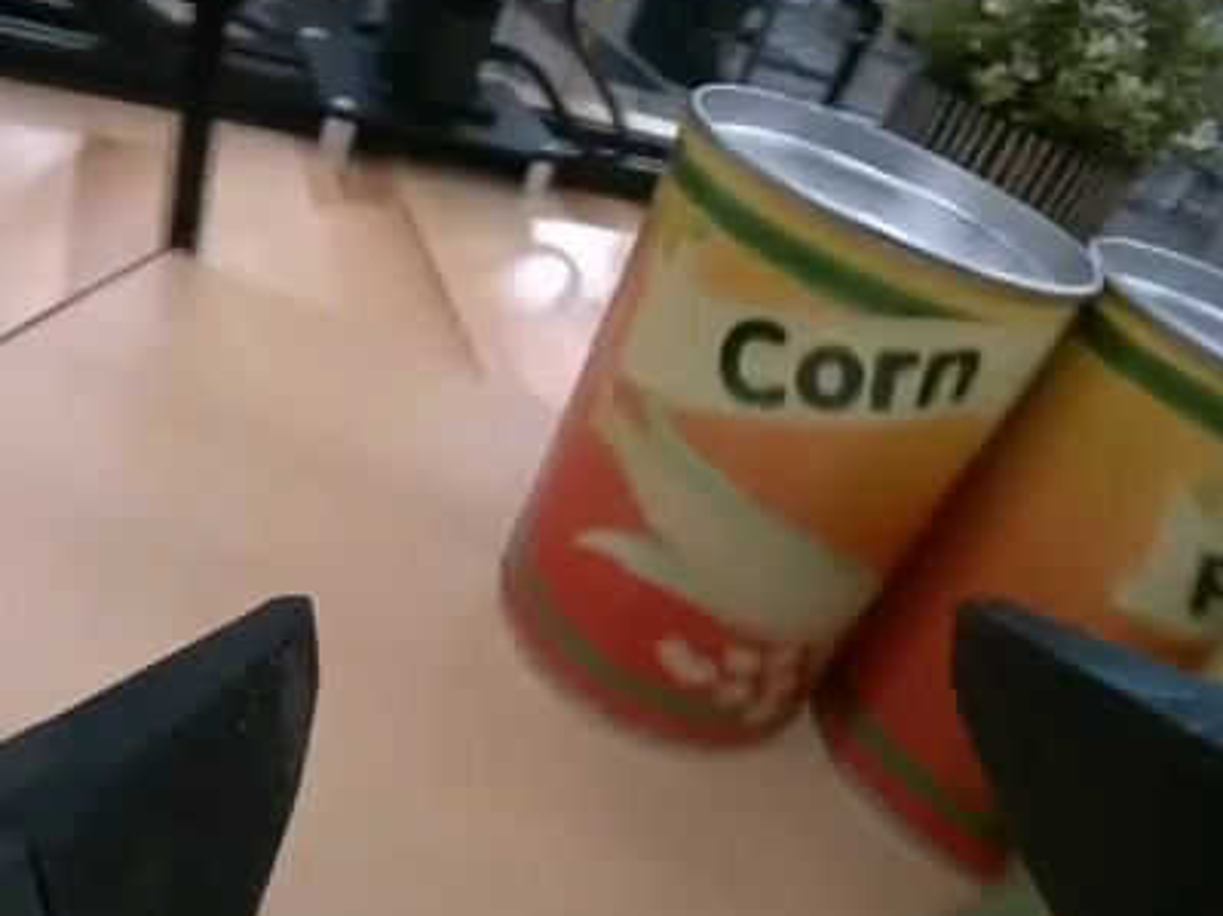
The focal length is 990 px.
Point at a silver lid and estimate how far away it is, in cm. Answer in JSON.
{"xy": [865, 179], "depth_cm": 16.9}
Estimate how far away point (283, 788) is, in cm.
9.4
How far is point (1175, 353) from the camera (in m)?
0.138
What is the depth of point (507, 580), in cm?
19.8
